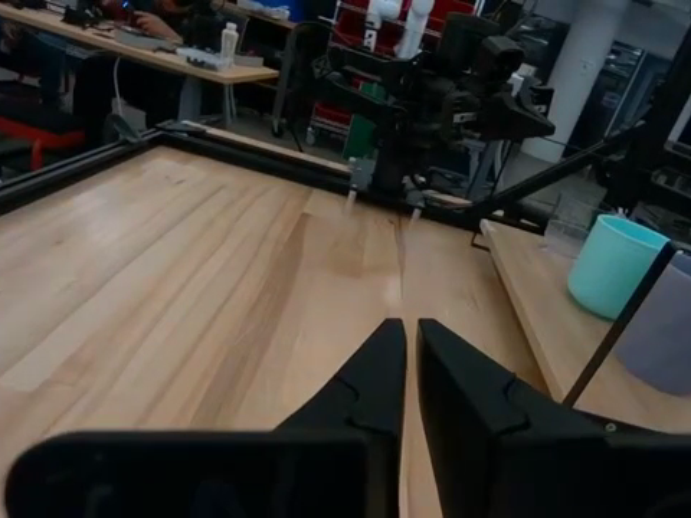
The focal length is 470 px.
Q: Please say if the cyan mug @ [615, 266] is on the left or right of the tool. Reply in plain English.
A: Should be right.
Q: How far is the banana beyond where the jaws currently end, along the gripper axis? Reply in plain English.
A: I don't see a banana.
